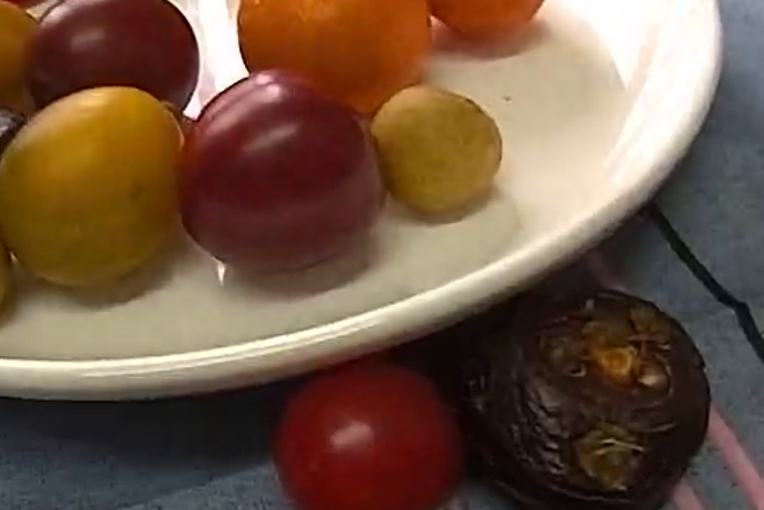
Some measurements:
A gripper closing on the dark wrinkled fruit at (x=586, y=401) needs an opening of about 3.8 cm.
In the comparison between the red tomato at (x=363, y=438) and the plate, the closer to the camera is the red tomato.
